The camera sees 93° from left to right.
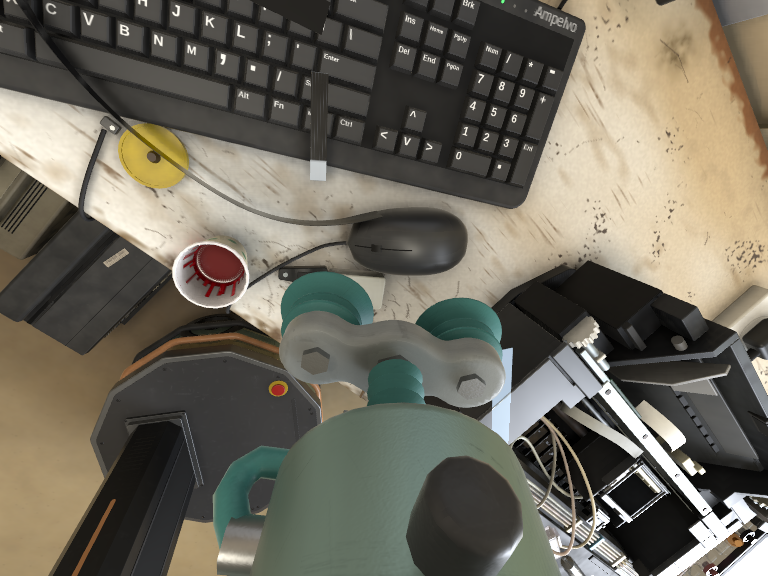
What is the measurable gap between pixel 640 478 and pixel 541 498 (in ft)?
0.430

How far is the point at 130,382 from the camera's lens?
2.785ft

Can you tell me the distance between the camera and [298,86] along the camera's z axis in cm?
26.4

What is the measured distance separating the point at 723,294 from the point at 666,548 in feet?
1.099

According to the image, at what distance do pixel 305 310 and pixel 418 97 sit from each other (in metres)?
0.235

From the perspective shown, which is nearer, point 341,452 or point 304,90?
point 341,452

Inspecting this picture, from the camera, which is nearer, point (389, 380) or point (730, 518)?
point (389, 380)

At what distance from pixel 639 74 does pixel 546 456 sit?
1.365 ft

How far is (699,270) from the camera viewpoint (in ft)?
1.402

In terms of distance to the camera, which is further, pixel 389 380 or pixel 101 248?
pixel 101 248

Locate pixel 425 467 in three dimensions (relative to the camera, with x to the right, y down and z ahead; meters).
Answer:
(0.006, 0.027, 0.055)

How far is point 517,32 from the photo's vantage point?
0.923 ft

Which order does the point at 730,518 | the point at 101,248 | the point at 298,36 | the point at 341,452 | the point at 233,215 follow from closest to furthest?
the point at 341,452 → the point at 298,36 → the point at 233,215 → the point at 730,518 → the point at 101,248

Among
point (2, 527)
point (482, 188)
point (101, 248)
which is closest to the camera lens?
point (482, 188)

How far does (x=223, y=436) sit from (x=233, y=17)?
96.2 cm

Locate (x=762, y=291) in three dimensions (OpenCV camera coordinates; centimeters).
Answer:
(45.5, 0.4, 44.1)

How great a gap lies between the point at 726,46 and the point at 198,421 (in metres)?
1.123

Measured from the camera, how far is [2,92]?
0.242m

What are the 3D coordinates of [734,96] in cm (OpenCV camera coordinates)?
(34.0, -18.6, 35.6)

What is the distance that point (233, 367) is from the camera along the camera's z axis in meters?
0.889

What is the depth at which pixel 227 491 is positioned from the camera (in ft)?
0.223

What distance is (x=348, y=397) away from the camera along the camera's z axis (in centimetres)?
130.1

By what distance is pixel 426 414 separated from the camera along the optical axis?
0.064m
